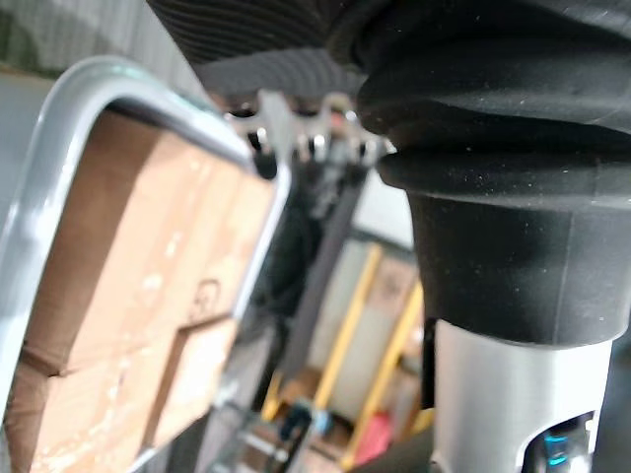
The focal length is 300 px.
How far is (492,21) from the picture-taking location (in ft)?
0.151

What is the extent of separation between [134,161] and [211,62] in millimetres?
254

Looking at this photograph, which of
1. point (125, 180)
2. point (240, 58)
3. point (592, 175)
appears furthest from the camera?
point (125, 180)

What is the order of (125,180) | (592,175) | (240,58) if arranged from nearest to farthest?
1. (592,175)
2. (240,58)
3. (125,180)

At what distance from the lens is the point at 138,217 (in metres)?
0.307

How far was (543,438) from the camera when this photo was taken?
90 mm

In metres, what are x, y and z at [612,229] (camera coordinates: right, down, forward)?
(0.068, -0.004, 0.070)

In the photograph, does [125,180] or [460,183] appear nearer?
[460,183]

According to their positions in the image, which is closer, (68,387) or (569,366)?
(569,366)

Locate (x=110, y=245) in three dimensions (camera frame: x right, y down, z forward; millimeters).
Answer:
(-206, 1, 288)

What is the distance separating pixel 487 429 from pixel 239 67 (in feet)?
0.411

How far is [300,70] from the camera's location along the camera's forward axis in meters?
0.080

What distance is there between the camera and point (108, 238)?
284mm

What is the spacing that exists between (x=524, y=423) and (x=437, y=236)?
60 mm

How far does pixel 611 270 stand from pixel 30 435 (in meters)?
0.454

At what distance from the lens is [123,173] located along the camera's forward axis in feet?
0.903

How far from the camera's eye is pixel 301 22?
0.064 m

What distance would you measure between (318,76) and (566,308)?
0.089 metres

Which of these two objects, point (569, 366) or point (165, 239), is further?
point (165, 239)

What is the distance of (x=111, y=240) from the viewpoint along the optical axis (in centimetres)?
28.8

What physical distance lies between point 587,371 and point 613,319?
0.054ft

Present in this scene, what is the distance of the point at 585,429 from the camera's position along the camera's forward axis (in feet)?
0.288

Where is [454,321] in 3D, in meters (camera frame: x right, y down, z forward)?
(0.039, 0.023, 0.090)
